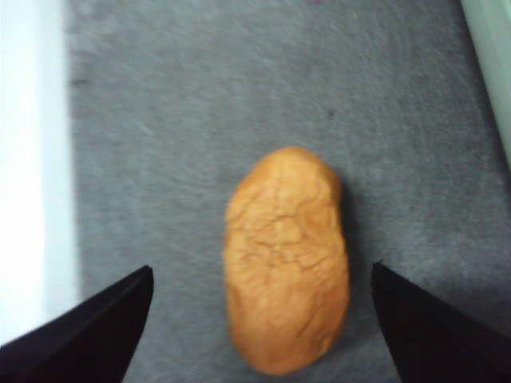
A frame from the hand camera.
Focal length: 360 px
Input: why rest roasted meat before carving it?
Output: So it keeps more of its juices
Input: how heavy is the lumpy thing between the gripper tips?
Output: Can't tell its weight from a photo
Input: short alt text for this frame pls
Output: Orange-brown potato-like lump on a grey surface
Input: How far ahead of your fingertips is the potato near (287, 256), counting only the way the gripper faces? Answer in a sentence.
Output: The forward distance from the fingertips along the approach axis to the potato near (287, 256) is 0.6 in.
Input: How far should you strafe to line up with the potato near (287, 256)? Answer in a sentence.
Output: The side offset from the fingertips to the potato near (287, 256) works out to 0.4 in right.
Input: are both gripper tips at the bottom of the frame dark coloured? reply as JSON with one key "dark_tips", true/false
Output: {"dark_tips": true}
